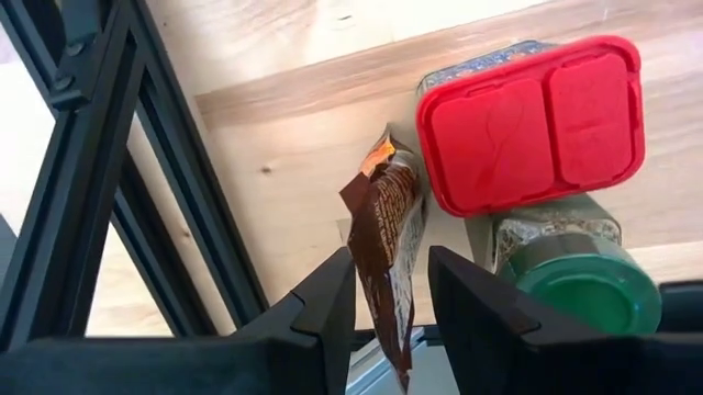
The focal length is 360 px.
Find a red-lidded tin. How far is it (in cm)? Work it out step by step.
Location: (531, 130)
Endpoints: (519, 56), (553, 198)
Size in pixels = sqrt((553 - 519)^2 + (198 - 56)^2) = 146 px
Real size ≈ 4.7 cm
Depth = focal length * real size / size in pixels = 360 * 4.7 / 146 = 11.6 cm
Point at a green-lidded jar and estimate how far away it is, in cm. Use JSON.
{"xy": [550, 248], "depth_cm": 10.9}
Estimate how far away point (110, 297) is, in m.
0.289
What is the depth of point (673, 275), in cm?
20.6
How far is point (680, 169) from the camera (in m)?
0.182
